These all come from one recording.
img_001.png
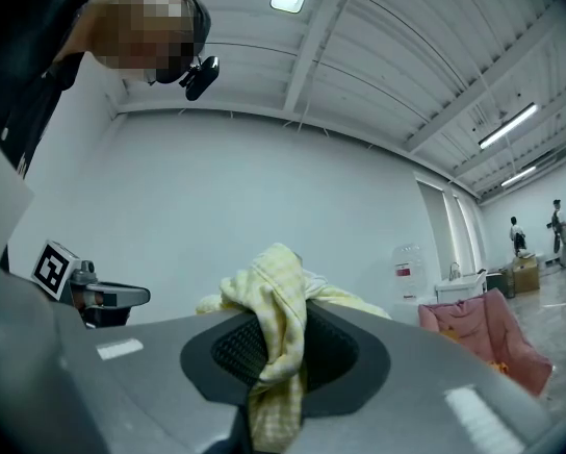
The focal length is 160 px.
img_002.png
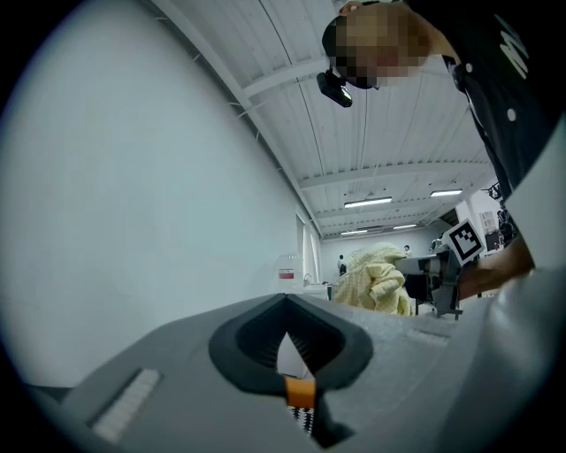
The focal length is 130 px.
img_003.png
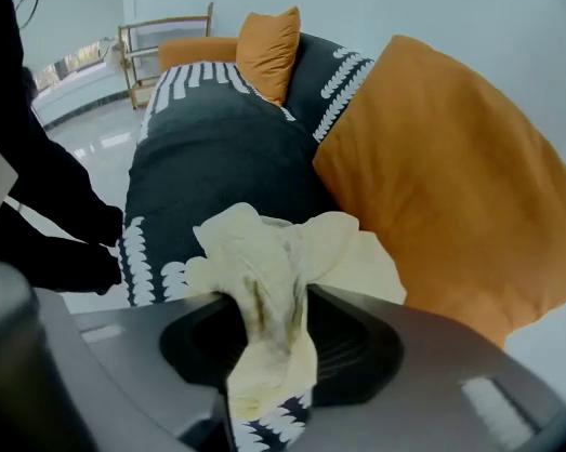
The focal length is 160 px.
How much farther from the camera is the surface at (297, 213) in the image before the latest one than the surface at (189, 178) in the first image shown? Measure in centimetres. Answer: 198.9 cm
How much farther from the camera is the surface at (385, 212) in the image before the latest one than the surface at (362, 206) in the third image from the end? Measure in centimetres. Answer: 223.3 cm
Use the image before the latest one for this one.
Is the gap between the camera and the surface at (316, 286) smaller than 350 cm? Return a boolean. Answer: True
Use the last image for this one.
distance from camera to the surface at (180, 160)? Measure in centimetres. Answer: 35.1 cm
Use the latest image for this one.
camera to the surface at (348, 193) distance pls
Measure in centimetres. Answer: 32.3 cm
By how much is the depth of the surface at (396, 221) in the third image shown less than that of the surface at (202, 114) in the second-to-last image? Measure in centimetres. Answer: 50.3 cm
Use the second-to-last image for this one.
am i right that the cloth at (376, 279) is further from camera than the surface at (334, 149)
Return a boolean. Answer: False
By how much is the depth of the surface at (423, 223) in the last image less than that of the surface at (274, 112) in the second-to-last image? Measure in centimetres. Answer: 110.6 cm
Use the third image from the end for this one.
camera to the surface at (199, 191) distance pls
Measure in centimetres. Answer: 115.2 cm
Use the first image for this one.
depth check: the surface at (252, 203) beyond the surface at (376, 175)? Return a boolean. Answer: False
